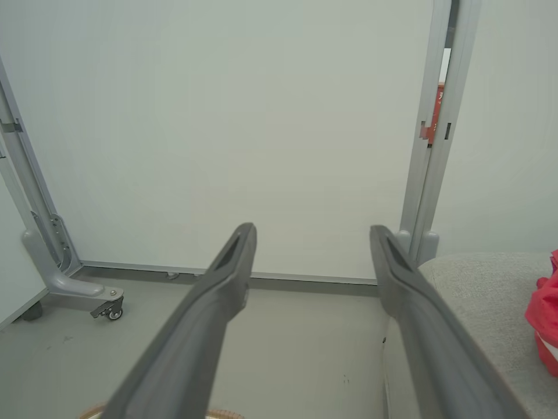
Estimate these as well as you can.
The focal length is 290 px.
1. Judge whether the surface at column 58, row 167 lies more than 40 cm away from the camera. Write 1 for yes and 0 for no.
1
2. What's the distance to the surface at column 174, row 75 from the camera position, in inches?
About 24.7 in from the camera.
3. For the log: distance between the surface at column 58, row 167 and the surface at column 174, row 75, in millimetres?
It comes to 423 mm.
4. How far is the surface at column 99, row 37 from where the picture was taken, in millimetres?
Somewhere near 619 mm.
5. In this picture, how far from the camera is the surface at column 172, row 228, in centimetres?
Close to 80.2 cm.
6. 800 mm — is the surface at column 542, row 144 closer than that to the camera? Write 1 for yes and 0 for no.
1
